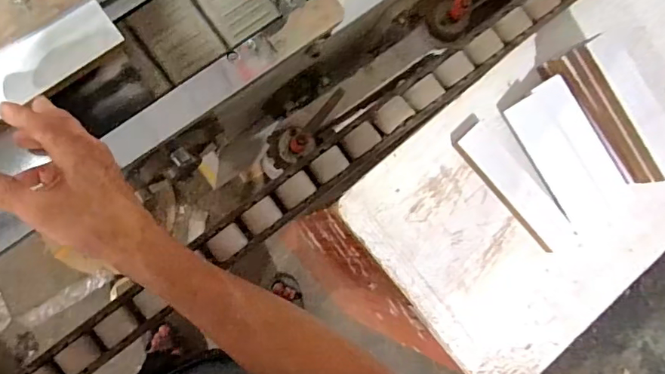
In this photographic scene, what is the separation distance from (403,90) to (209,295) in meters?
0.296

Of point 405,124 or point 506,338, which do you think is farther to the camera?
point 506,338

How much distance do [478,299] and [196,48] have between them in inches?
18.44

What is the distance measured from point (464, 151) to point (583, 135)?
155mm

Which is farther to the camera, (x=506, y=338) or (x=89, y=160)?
(x=506, y=338)

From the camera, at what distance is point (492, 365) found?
64.8 cm

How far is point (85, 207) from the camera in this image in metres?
0.311

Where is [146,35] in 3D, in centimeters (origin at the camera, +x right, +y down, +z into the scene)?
(-17.1, -13.7, 43.3)

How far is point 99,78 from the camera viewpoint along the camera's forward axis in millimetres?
420

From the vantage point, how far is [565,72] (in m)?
0.681

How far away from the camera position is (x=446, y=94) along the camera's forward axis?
51.8cm

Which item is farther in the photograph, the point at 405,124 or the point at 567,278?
the point at 567,278

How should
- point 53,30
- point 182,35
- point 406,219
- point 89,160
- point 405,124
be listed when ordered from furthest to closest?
point 406,219 → point 405,124 → point 182,35 → point 53,30 → point 89,160

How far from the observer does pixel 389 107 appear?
498mm

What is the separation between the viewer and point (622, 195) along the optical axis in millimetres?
698

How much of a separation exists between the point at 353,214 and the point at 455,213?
0.138m

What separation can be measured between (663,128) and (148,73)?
26.27 inches

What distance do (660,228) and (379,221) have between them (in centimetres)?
38.8

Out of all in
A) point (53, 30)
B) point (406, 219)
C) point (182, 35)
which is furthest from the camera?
point (406, 219)

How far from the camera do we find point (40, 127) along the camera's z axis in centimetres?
32.9

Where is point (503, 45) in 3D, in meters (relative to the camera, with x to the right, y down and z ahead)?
(0.171, -0.143, 0.541)

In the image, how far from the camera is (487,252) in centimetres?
66.5

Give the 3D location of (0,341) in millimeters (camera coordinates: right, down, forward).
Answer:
(-854, 395, 1110)
